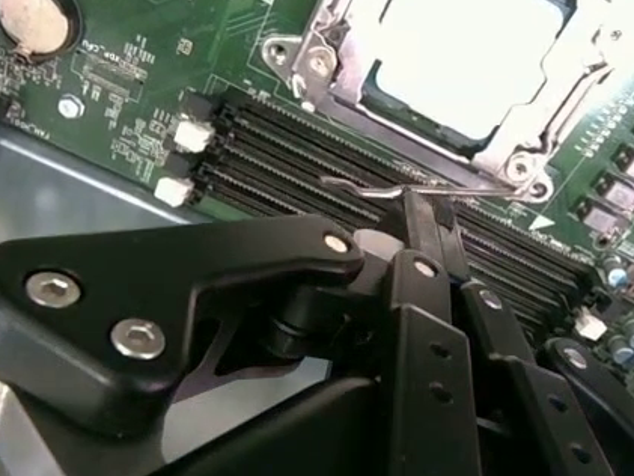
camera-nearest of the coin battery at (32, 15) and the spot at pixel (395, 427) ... The spot at pixel (395, 427)
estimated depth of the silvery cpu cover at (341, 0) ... 16.6 centimeters
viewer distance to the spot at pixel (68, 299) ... 7.6 centimeters
